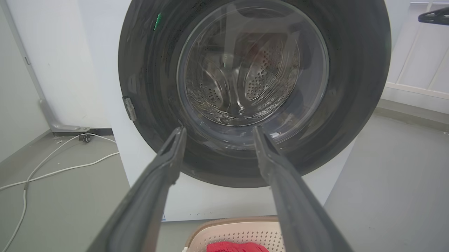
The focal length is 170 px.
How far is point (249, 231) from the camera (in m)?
0.464
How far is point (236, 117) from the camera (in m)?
0.447
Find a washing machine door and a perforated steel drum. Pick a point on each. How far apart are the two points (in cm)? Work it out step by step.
Washing machine door: at (147, 88), depth ≈ 31.8 cm
Perforated steel drum: at (259, 77), depth ≈ 40.2 cm
Offset across the image ≈ 22.9 cm
Depth offset = 40.2 − 31.8 = 8.4 cm
Total distance = √(offset across the image² + depth offset²) = √(22.9² + 8.4²) = 24.4 cm
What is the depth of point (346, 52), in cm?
29.9
